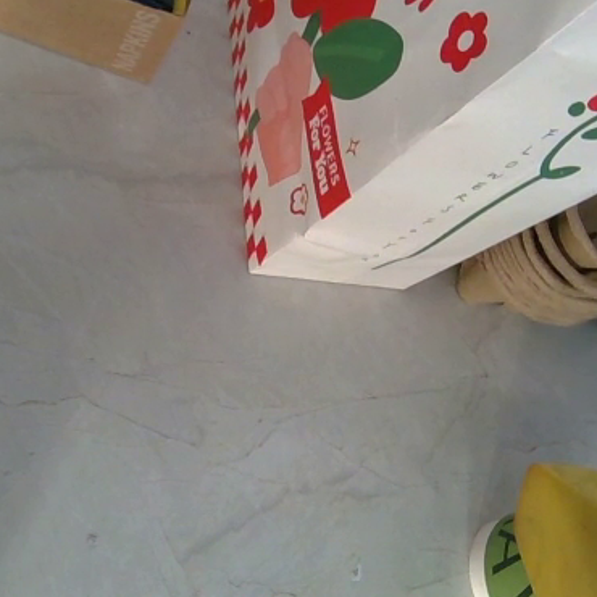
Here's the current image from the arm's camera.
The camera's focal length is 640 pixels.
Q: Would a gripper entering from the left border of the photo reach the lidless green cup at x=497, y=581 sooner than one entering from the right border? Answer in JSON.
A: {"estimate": "no"}
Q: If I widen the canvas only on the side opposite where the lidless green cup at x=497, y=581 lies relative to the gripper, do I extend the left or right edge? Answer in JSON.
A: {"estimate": "left"}
